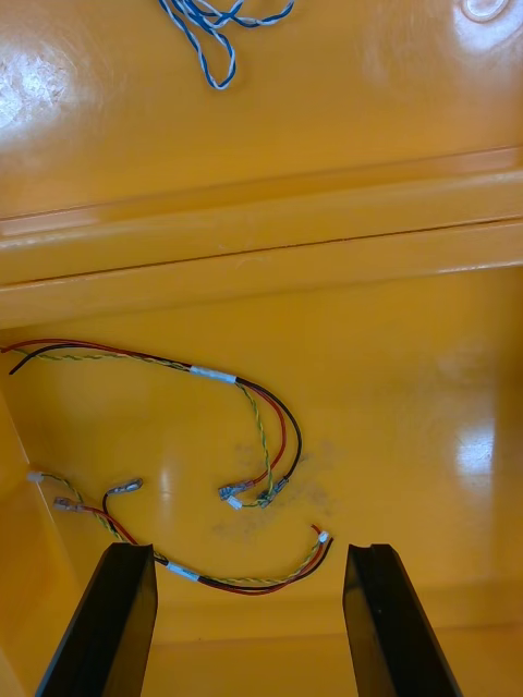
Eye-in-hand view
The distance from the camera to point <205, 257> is 13.9 cm.
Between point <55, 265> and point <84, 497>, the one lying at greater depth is point <84, 497>.
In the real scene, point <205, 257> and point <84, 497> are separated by 19.0 cm, point to point.
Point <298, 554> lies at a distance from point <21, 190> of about 25.6 cm.
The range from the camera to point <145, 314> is 21.4 cm.
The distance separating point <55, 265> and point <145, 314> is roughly 7.4 cm.
